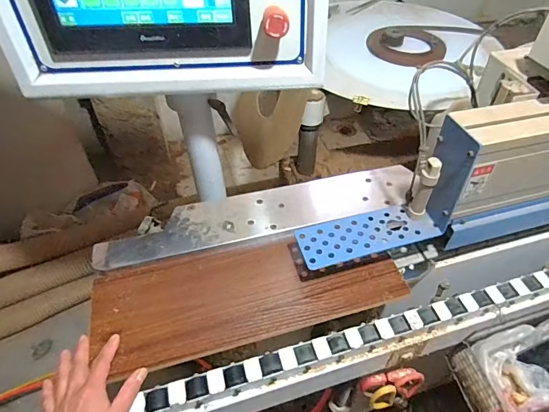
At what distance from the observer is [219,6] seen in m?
0.53

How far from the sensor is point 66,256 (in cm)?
168.0

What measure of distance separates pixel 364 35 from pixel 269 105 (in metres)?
0.39

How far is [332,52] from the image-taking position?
3.890 ft

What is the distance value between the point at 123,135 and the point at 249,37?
1722mm

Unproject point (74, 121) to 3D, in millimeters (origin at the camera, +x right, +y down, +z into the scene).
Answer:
(-955, -409, 1969)

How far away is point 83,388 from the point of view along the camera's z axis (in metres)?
0.49

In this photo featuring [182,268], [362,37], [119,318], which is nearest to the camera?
[119,318]

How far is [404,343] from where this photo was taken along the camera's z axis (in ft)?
1.92

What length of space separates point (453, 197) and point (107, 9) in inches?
21.42

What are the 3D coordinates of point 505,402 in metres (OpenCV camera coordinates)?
(0.357, 0.303, 0.583)

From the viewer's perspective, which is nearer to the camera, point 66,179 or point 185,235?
point 185,235

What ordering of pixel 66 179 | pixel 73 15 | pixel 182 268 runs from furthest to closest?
pixel 66 179, pixel 182 268, pixel 73 15

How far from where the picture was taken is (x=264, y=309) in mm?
601

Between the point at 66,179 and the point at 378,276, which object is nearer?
the point at 378,276

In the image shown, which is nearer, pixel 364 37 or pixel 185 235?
pixel 185 235

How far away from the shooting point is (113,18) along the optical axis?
532mm

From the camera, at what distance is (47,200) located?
2.06 metres

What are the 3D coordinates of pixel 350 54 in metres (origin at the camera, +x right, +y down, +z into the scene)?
(0.237, -0.466, 1.186)

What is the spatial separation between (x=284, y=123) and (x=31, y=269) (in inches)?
44.63

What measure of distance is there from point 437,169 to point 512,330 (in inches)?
12.89

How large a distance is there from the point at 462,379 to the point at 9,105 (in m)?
1.84

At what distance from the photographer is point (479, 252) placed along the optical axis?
0.69 m
